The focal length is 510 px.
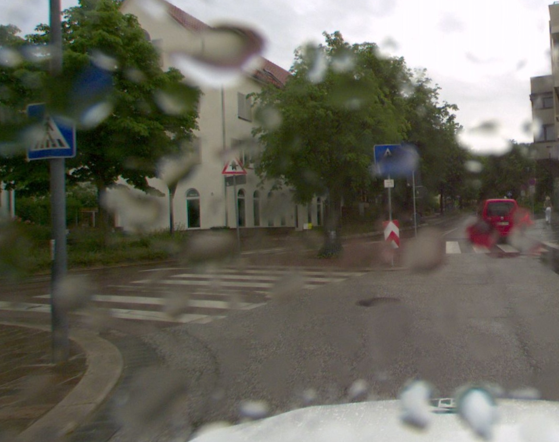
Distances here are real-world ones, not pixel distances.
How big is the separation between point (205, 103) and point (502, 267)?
24.4 m

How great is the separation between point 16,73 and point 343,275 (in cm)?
770

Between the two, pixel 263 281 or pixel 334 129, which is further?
pixel 334 129

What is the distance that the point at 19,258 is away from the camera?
19577mm

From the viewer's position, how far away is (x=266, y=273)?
1386cm

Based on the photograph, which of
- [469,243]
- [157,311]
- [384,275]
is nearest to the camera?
[157,311]

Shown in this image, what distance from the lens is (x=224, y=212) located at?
107 ft

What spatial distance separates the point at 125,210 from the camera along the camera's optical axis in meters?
35.9

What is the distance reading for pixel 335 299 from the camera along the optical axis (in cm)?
904

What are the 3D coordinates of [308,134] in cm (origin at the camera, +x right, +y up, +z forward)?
(111, 297, 1815)

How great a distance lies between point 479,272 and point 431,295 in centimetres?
325

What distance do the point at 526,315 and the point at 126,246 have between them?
59.0 feet

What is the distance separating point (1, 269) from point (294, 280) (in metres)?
10.8

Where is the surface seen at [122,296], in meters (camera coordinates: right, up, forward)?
(-2.86, -1.47, 11.58)

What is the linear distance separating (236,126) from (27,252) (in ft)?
52.6

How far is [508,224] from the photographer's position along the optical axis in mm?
18091

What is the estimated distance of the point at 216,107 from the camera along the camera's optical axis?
107ft

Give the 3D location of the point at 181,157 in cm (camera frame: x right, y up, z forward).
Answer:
(-334, 236, 2119)

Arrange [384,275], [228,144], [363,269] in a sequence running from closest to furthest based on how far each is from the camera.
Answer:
[384,275]
[363,269]
[228,144]

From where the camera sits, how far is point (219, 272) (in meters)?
14.9

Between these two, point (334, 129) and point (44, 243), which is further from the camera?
point (44, 243)

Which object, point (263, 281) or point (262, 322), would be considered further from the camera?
point (263, 281)

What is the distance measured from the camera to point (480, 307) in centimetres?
728
